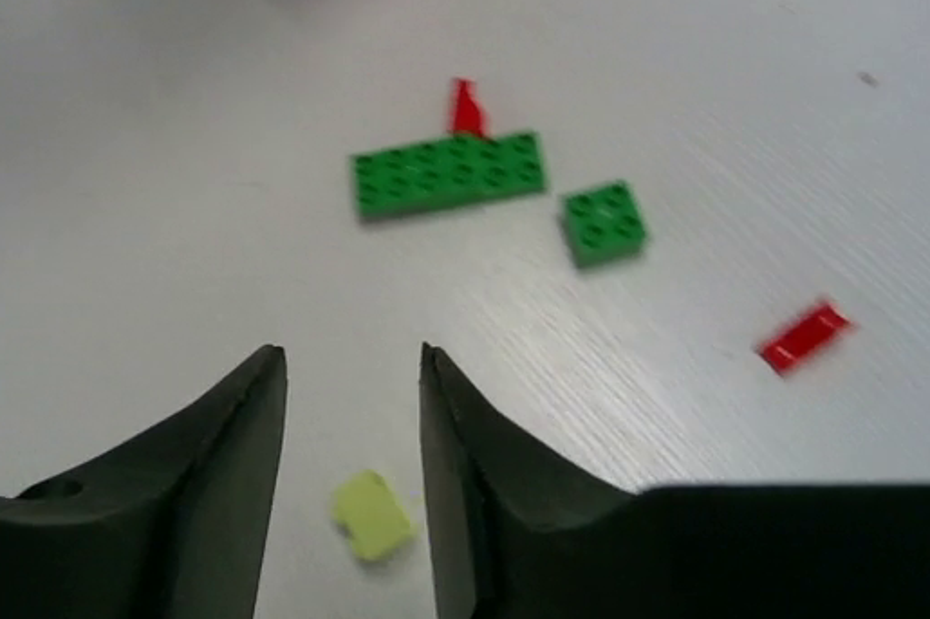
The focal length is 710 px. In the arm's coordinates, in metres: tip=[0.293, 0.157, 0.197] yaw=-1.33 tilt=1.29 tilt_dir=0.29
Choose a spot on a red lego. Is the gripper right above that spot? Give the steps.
Red lego: at (820, 323)
Spot straight below the gripper: (440, 480)
Error right in the image ~ 0.167 m
Error up in the image ~ 0.060 m
Image right, in the arm's axes = (cos(yaw), sin(yaw)) = (cos(-1.33), sin(-1.33)) = (0.238, -0.971)
Image up, in the arm's axes = (-sin(yaw), cos(yaw)) = (0.971, 0.238)
Move = error right * image right + error up * image up = 0.167 * (0.238, -0.971) + 0.060 * (0.971, 0.238) = (0.098, -0.148) m
Target = tip + move = (0.293, 0.157) + (0.098, -0.148) = (0.391, 0.009) m
Length of the move = sqrt(0.098**2 + (-0.148)**2) = 0.178 m
Lined up (within 0.02 m)? 0.178 >= 0.02, so no
